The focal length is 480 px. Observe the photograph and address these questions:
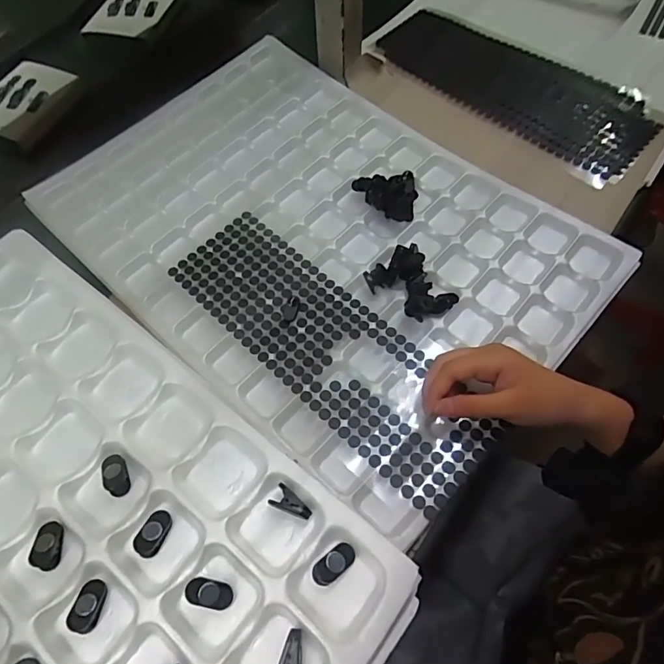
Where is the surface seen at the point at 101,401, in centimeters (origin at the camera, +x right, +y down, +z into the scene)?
(-13.9, 4.2, 28.9)

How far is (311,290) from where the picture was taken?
1.469ft

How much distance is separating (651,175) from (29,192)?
2.128 ft

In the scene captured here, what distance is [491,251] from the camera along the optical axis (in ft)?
1.57

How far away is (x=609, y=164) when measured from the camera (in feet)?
1.68

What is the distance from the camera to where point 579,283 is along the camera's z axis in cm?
44.0

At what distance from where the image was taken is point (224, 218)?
500 millimetres

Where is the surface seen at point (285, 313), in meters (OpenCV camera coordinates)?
(-0.042, -0.017, 0.437)

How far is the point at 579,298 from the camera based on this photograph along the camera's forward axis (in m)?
0.44

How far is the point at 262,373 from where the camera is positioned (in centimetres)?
41.5

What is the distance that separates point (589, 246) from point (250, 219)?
1.082 ft

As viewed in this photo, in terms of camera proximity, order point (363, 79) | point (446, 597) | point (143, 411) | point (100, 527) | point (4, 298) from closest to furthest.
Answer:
point (100, 527) → point (143, 411) → point (4, 298) → point (446, 597) → point (363, 79)

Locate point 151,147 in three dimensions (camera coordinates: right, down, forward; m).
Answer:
(-0.205, -0.209, 0.543)

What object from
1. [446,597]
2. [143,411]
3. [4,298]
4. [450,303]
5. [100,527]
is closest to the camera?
[100,527]

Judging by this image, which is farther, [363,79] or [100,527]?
[363,79]

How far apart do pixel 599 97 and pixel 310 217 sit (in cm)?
37.3

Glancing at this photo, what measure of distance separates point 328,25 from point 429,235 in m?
0.27

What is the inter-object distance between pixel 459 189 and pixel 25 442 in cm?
44.3

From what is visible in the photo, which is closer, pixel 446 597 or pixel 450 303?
pixel 450 303

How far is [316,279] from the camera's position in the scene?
0.45 meters

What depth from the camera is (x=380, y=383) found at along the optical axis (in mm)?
409

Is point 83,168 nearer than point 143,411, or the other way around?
point 143,411

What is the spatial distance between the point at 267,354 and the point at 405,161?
0.27 metres
